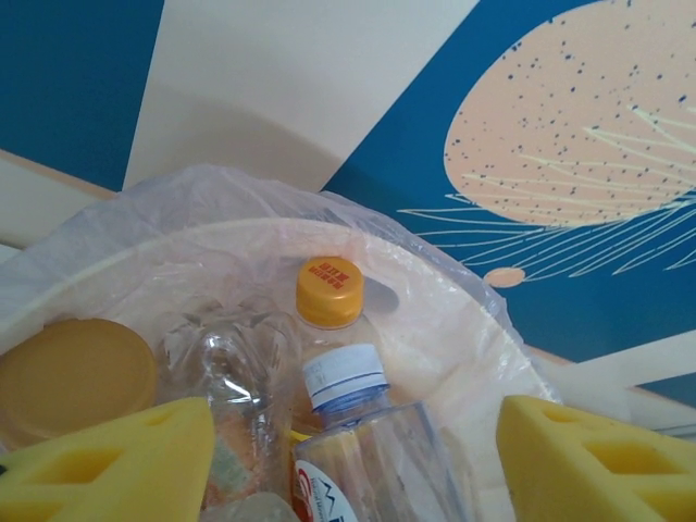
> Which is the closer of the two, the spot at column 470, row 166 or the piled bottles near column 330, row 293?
The piled bottles near column 330, row 293
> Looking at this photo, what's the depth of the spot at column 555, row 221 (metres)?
About 0.315 metres
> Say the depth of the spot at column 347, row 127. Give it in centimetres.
About 25.8 centimetres
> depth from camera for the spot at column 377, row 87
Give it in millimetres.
About 234 millimetres
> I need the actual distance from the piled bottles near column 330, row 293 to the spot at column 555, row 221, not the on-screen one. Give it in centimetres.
About 21.1 centimetres
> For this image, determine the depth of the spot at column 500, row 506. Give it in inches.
About 9.1 inches
